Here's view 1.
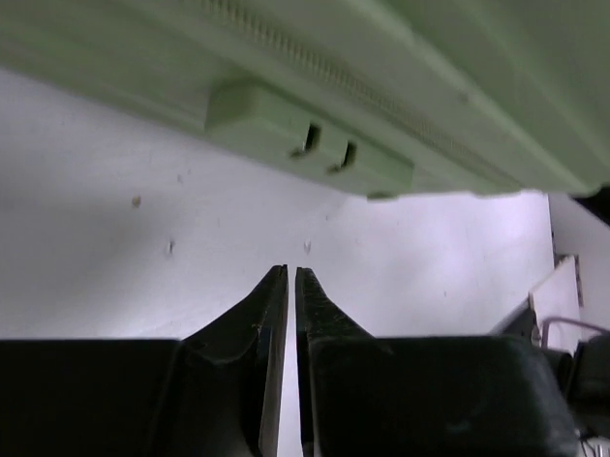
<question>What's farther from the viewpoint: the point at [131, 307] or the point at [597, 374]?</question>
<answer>the point at [597, 374]</answer>
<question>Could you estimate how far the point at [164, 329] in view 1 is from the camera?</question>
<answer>approx. 7.3 inches</answer>
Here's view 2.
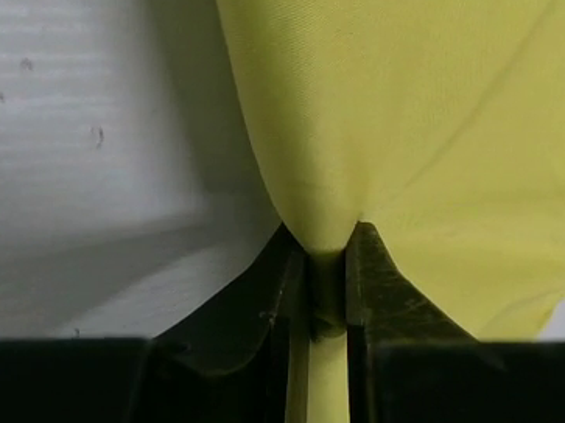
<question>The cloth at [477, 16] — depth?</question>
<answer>approx. 6.0 inches</answer>
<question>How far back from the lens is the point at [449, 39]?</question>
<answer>approx. 5.9 inches</answer>
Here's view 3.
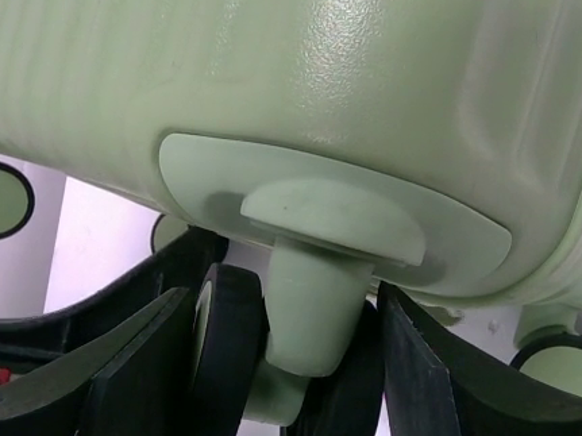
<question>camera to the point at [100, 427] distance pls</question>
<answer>approx. 3.2 inches</answer>
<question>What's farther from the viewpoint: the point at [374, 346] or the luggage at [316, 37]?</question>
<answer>the point at [374, 346]</answer>
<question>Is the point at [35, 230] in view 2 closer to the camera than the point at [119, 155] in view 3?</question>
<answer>yes</answer>
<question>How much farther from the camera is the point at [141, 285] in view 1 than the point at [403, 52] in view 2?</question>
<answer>1.4 inches</answer>
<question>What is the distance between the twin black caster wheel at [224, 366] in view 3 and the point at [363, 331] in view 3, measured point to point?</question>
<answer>approx. 1.4 inches</answer>
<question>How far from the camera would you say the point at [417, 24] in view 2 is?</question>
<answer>approx. 5.6 inches</answer>
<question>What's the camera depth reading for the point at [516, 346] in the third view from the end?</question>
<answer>approx. 1.4 inches</answer>
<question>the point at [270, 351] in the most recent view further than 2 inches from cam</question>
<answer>yes</answer>
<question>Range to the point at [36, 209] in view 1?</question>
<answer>approx. 6.0 inches</answer>
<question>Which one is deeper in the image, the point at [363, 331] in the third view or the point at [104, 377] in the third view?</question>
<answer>the point at [363, 331] in the third view</answer>
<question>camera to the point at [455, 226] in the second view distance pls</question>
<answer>approx. 7.1 inches</answer>
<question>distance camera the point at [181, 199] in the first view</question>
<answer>approx. 7.6 inches</answer>
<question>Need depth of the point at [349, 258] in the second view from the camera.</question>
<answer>approx. 4.5 inches</answer>
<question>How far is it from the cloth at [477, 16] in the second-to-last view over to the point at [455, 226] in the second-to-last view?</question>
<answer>approx. 2.5 inches</answer>
